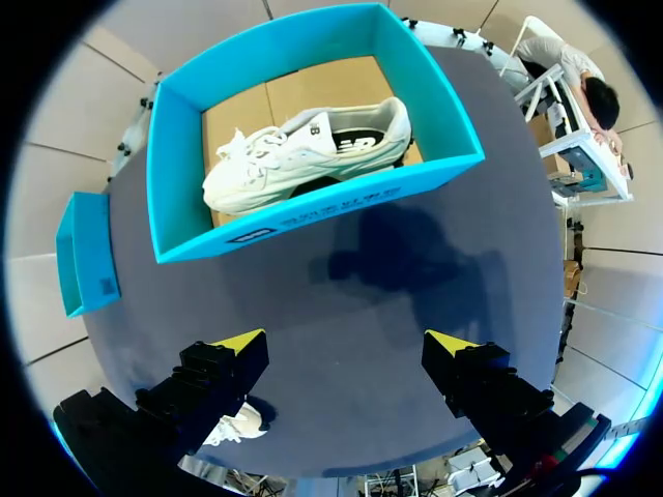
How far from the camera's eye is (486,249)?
1.024 feet

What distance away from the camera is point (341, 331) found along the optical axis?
326mm

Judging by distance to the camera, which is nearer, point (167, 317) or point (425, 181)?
point (425, 181)

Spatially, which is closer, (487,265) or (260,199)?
(260,199)

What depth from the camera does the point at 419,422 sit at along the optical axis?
1.111 feet

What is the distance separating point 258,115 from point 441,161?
0.313 metres

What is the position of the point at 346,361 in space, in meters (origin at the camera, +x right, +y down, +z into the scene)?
(0.002, 0.177, 0.330)

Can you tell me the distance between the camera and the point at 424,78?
0.194m

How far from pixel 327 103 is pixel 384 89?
103mm

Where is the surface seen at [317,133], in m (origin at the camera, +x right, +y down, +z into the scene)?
(-0.029, -0.125, 0.198)

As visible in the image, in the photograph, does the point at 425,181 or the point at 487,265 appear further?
the point at 487,265

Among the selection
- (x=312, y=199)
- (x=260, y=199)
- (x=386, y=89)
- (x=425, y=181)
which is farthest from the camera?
(x=386, y=89)

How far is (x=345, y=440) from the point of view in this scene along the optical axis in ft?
1.132

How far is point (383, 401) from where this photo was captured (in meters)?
0.335

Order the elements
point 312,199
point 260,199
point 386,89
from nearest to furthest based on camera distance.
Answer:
point 312,199 → point 260,199 → point 386,89

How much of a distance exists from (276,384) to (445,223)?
40.6cm

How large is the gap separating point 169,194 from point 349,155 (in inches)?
9.45

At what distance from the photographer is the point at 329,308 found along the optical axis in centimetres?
32.3

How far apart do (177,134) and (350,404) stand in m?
0.557

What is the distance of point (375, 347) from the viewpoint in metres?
0.327

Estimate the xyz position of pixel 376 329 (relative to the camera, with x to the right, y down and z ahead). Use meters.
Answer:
(0.048, 0.117, 0.325)

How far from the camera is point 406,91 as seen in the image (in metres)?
0.255

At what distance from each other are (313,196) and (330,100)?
24.2 centimetres
